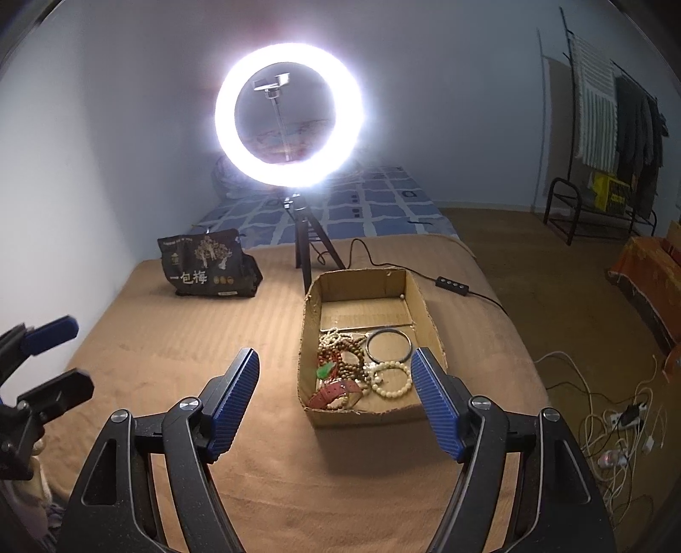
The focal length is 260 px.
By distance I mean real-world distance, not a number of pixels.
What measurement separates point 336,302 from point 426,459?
0.32 m

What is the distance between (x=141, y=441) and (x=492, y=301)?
54.3cm

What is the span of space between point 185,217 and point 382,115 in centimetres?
127.8

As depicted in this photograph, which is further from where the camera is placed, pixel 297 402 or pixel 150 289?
pixel 150 289

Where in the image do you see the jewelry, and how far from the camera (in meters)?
[359, 369], 0.346 meters

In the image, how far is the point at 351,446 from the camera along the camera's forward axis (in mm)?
273

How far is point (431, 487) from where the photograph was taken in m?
0.21

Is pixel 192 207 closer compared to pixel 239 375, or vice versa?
pixel 239 375

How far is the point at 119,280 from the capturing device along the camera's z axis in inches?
24.14

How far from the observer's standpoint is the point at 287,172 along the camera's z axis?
0.42 m

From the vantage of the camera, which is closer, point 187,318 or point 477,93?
point 187,318

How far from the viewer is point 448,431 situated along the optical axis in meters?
0.07

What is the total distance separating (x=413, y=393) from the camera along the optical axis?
314 mm

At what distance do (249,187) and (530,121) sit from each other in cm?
195.9

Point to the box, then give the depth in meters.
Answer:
(307, 340), 0.362 meters

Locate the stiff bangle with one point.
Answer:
[390,345]

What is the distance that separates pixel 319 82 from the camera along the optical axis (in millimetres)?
321

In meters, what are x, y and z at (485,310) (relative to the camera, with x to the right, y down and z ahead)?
(0.283, 0.051, 0.433)

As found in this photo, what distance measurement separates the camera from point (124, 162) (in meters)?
0.58

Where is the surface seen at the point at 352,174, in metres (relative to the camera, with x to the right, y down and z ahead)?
(0.085, -0.518, 1.178)
